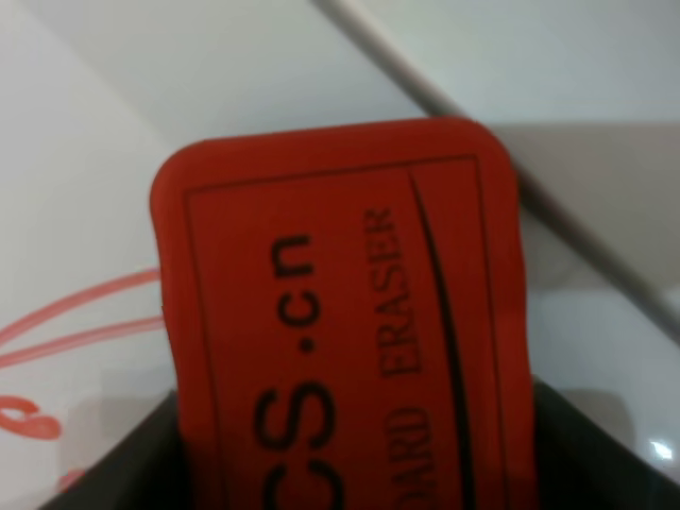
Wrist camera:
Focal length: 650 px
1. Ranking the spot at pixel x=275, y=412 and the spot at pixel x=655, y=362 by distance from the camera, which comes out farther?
the spot at pixel x=655, y=362
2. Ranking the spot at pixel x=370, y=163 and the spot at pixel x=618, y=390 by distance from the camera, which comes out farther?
the spot at pixel x=618, y=390
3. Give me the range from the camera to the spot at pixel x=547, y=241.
12.3 cm
